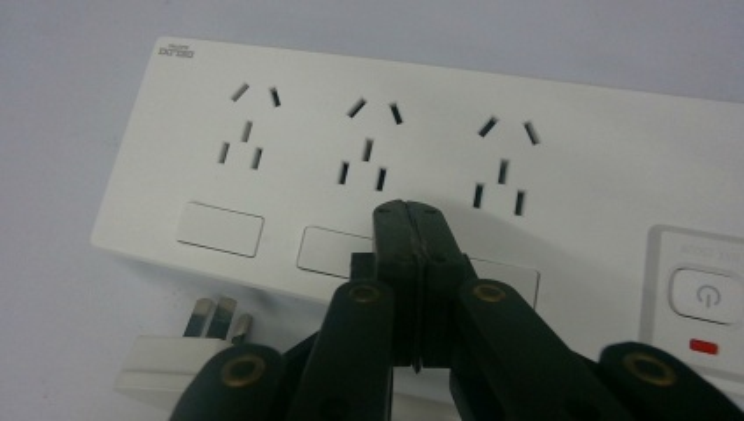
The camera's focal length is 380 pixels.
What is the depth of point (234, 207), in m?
0.130
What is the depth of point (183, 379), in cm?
10.9
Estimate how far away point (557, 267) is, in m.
0.112
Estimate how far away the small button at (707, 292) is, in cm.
10.4
